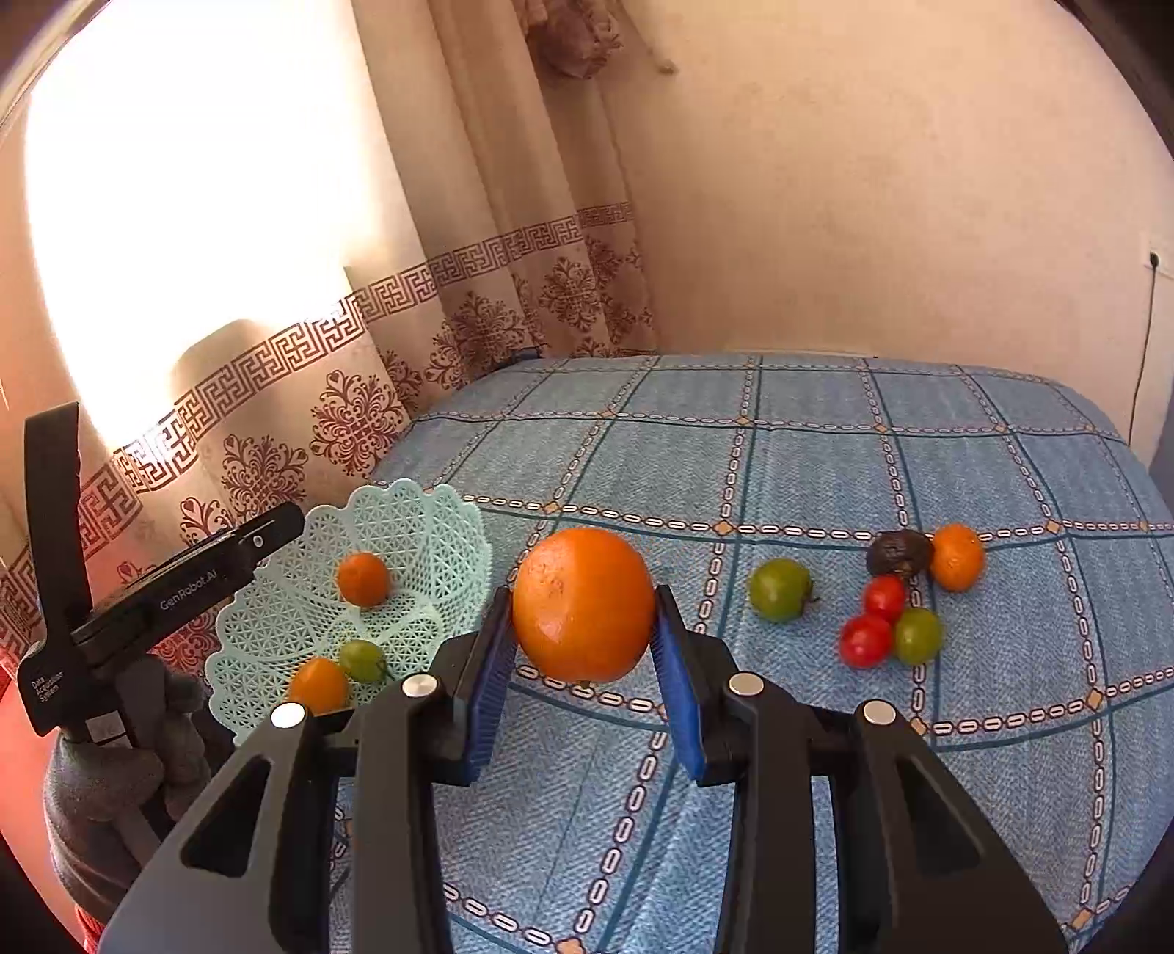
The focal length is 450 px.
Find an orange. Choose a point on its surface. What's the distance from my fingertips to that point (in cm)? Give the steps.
Where the fingertips would meet: at (586, 609), depth ≈ 12.9 cm
Orange: at (585, 610), depth ≈ 9.9 cm
Ahead = object depth - fingertip depth = 9.9 - 12.9 = -3.0 cm
Right of the fingertips ≈ -0.1 cm
Down from the fingertips ≈ -0.8 cm
Total distance = sqrt(ahead^2 + right^2 + down^2) = sqrt((-3.0)^2 + (-0.1)^2 + (-0.8)^2) = 3.1 cm
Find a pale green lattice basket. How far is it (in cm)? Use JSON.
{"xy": [291, 614], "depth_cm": 27.7}
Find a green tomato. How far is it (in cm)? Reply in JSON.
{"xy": [919, 627], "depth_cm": 16.4}
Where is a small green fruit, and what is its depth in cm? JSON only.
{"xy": [360, 657], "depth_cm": 22.7}
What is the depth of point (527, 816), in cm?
16.8
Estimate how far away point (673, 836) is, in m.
0.15
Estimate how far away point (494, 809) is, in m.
0.17
